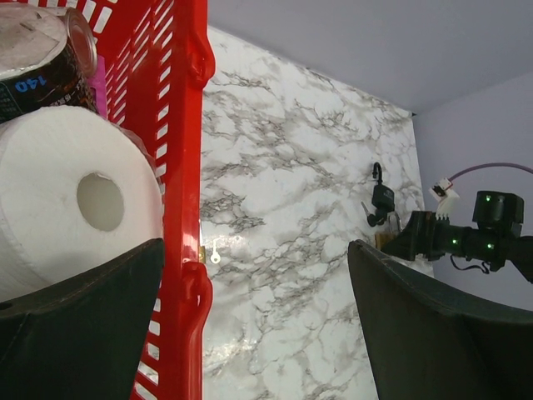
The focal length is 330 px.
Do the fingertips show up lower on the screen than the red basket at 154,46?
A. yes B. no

A. yes

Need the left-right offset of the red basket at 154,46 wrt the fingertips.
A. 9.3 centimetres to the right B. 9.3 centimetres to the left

B. 9.3 centimetres to the left

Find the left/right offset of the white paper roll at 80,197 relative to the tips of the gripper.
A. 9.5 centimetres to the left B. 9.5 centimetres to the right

A. 9.5 centimetres to the left

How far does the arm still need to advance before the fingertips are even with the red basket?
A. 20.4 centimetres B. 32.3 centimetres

A. 20.4 centimetres

